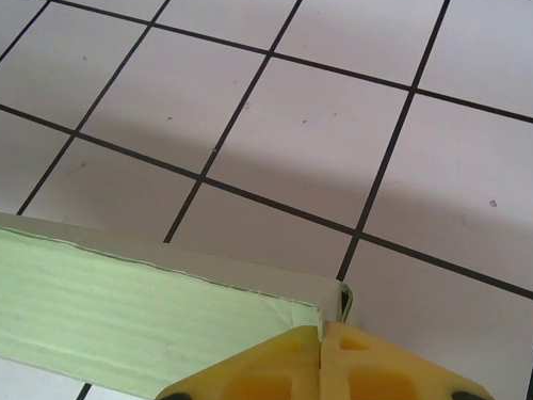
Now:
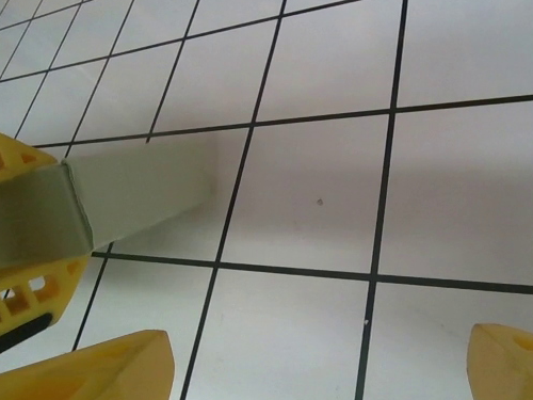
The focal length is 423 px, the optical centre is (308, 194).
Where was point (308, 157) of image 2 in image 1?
[483, 150]
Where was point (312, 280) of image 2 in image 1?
[480, 284]
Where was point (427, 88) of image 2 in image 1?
out of view
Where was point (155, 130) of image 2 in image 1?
[279, 49]
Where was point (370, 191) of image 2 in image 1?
out of view
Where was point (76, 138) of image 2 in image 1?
[160, 18]
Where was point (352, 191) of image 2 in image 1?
out of view
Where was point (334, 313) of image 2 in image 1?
[503, 326]
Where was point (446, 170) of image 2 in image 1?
out of view
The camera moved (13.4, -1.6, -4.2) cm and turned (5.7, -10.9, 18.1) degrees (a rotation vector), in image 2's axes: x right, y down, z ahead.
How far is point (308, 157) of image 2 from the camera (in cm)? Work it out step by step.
Match in image 1: (483, 150)
Lens distortion: small
With the camera's turn undone = (483, 150) rotated by (-5.7, 10.9, -18.1) degrees = (564, 119)
Parallax in x = 564 - 308 = 256 px
Pixels from centre = 564 - 308 = 256 px
Depth = (focal length * move right - pixels from centre * move ahead) / parallax = (423 * 13.4 - 256 * (-4.2)) / 256 = (5668.2 - (-1075.2)) / 256 = 6743.4 / 256 = 26.3 cm
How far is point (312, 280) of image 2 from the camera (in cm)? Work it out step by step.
Match in image 1: (480, 284)
Lens distortion: small
With the camera's turn undone = (480, 284) rotated by (-5.7, 10.9, -18.1) degrees = (617, 261)
Parallax in x = 617 - 312 = 305 px
Pixels from centre = 617 - 308 = 309 px
Depth = (focal length * move right - pixels from centre * move ahead) / parallax = (423 * 13.4 - 309 * (-4.2)) / 305 = (5668.2 - (-1297.8)) / 305 = 6966 / 305 = 22.8 cm
